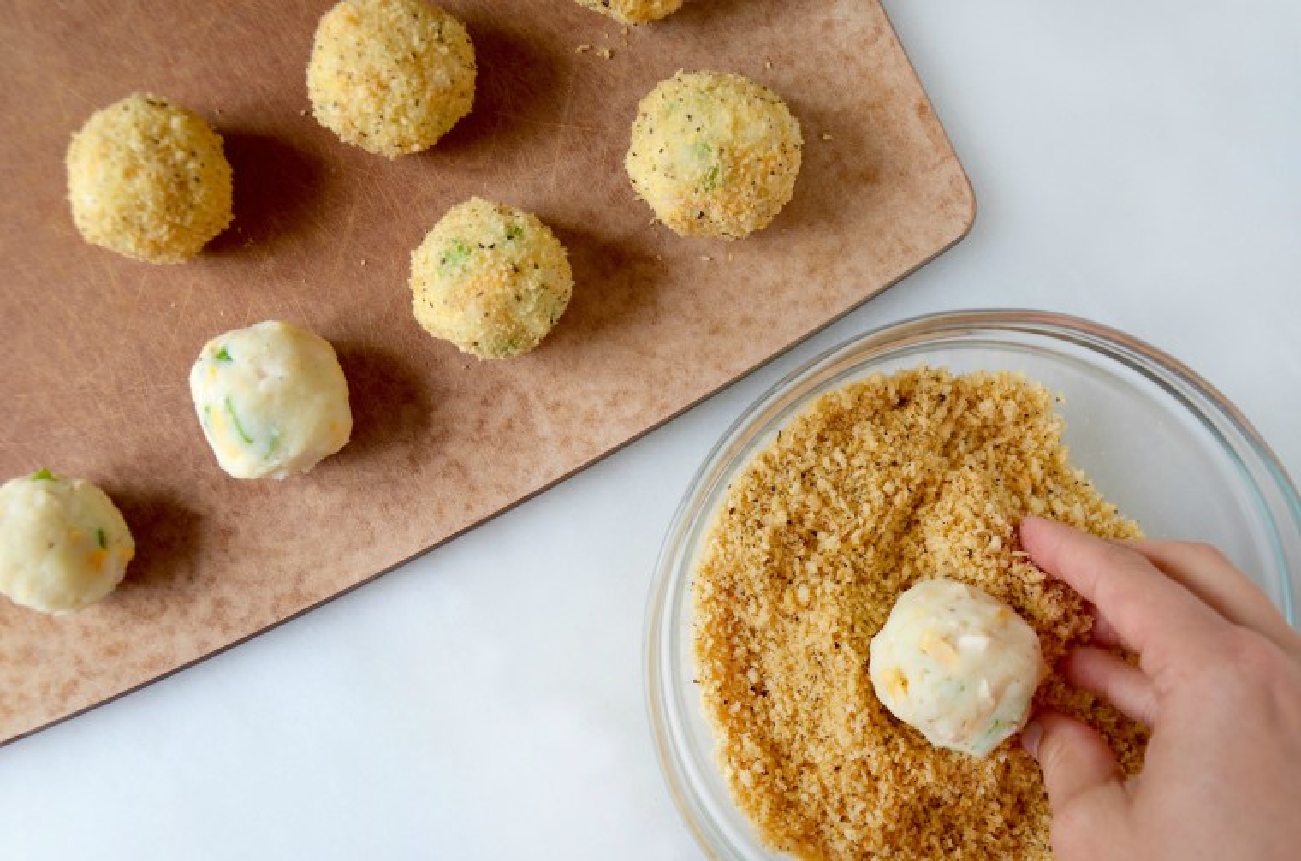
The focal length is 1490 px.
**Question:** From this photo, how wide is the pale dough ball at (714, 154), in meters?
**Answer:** 0.040 metres.

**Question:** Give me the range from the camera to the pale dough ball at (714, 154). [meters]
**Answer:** 0.346 metres.

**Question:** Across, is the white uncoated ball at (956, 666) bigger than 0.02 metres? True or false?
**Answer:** True.

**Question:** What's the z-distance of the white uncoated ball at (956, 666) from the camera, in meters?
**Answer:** 0.326 metres.

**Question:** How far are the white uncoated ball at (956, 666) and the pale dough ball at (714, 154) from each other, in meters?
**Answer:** 0.128 metres.

